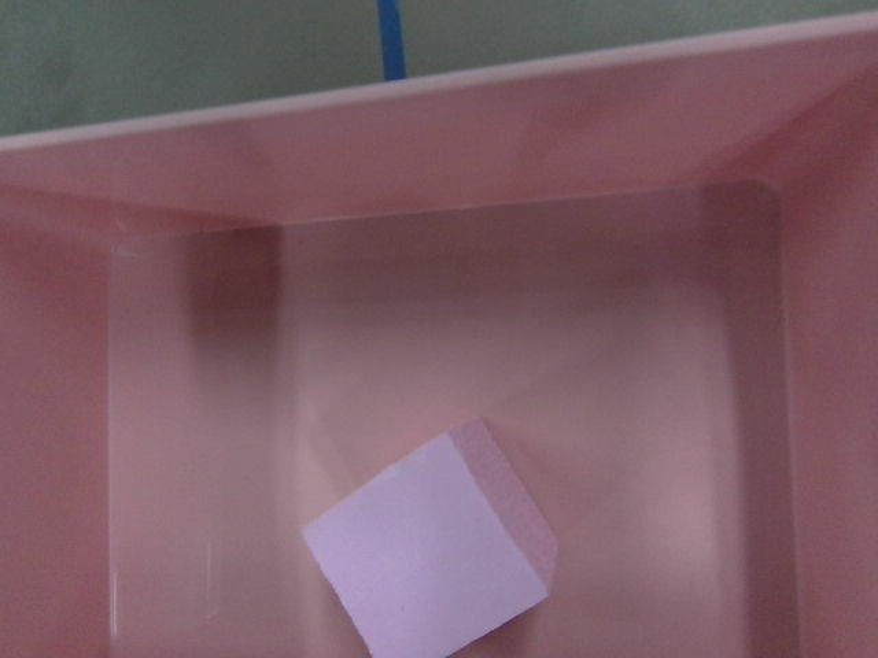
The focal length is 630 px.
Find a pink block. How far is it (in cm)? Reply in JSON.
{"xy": [441, 549], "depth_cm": 20.8}
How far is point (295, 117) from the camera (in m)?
0.18
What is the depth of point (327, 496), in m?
0.28
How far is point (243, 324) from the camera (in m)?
0.29
